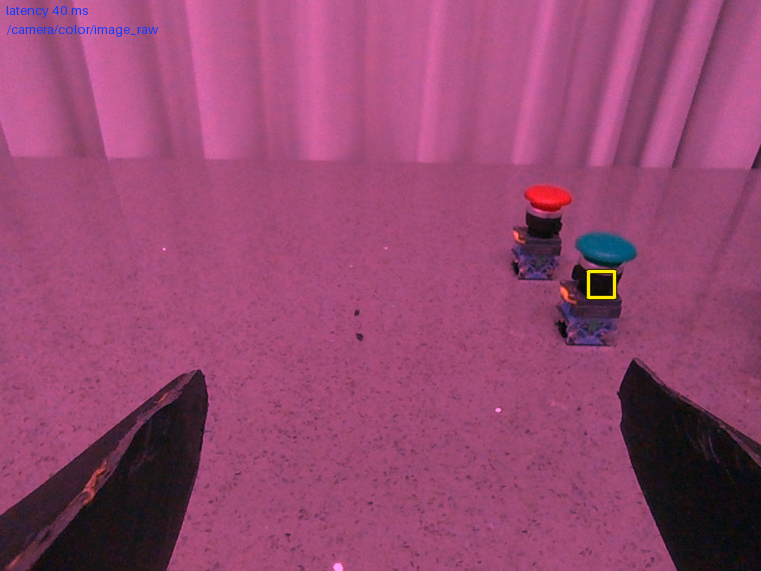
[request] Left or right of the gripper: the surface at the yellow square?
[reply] right
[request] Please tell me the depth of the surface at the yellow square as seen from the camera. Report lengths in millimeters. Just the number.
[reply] 331
